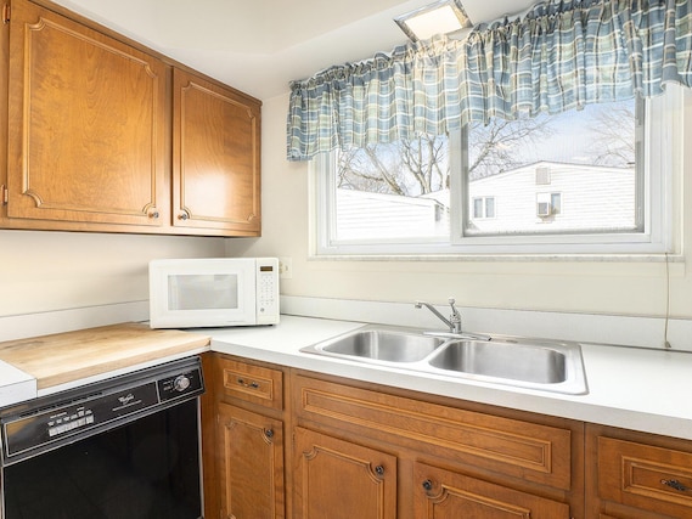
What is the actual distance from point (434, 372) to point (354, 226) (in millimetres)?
1075

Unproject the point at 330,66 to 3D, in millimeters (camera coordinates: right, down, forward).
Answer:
(-78, -937, 1876)

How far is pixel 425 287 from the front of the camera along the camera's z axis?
68.8 inches

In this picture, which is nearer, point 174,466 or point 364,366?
point 364,366

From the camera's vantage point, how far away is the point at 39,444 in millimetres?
1043

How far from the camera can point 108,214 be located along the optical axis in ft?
4.93

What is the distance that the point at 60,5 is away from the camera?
52.6 inches

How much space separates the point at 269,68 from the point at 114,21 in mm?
645

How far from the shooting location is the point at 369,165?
201 centimetres

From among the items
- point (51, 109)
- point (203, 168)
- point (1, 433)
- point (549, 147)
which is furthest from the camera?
point (203, 168)

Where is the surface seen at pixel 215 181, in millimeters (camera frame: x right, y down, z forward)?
(-652, -390, 1930)

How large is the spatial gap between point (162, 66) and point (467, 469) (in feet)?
6.28

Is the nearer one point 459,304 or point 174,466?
point 174,466

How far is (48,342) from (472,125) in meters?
1.93

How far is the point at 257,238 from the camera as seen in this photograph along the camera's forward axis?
2.27 m

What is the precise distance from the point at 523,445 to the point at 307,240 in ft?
4.63

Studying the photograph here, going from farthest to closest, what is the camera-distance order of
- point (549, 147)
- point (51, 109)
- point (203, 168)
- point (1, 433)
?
point (203, 168) > point (549, 147) > point (51, 109) > point (1, 433)

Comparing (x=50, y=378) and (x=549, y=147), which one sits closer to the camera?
(x=50, y=378)

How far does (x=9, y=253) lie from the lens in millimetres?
1516

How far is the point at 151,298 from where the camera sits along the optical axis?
171 centimetres

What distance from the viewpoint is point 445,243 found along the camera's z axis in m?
1.77

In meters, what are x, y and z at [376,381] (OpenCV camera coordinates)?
(0.09, 0.36, 1.16)

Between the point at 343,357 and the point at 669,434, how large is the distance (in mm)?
815
